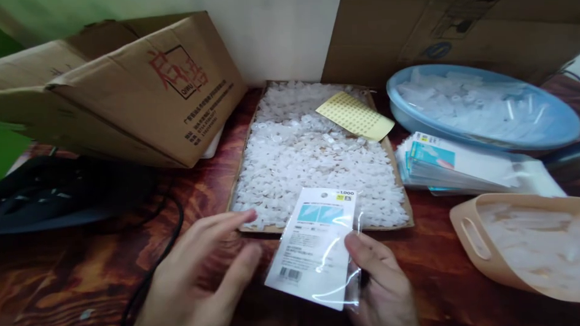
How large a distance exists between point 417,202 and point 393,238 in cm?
9.3

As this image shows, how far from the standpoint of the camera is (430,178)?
0.982 feet

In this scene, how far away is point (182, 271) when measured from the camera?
6.28 inches

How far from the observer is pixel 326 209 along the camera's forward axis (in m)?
0.247

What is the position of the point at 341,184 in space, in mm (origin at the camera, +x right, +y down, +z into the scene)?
(88, 48, 333)

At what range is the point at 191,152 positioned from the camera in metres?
0.310

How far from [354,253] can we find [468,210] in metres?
0.207

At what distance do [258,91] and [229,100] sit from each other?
0.146 meters

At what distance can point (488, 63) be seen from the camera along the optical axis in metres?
0.438

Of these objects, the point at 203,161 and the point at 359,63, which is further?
the point at 359,63

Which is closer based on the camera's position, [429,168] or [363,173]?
[429,168]

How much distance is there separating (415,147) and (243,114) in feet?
1.269

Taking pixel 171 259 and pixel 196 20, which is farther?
pixel 196 20

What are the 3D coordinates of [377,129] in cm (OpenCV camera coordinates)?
(18.7, -9.7, 39.4)

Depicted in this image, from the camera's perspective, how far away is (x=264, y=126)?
40.5 centimetres

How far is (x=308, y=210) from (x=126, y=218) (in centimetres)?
28.2

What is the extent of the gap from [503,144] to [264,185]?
39.5 cm

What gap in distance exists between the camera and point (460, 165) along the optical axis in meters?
0.298

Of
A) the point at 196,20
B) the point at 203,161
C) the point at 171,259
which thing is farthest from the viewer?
the point at 203,161

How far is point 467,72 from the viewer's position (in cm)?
44.2

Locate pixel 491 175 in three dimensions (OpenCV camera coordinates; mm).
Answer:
(312, 25, 292)

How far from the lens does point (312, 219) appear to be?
244mm

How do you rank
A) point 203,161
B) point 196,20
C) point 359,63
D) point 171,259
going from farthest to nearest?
point 359,63, point 203,161, point 196,20, point 171,259
